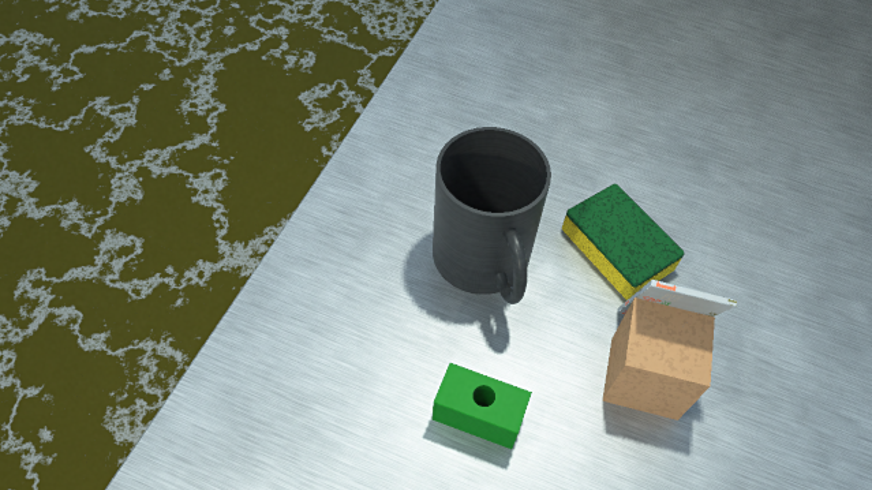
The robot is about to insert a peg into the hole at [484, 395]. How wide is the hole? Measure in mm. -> 16 mm
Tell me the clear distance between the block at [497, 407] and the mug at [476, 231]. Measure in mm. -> 61 mm
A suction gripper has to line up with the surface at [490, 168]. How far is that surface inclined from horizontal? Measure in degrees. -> 90 degrees
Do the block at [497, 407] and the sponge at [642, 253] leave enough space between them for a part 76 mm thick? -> yep
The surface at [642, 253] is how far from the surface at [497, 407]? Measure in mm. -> 187 mm
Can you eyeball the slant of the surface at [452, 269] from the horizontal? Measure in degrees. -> 90 degrees
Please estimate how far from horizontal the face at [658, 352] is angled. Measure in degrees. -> 0 degrees
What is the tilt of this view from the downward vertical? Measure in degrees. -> 34 degrees
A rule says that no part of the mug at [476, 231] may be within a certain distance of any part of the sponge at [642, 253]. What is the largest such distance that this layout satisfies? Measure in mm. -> 34 mm
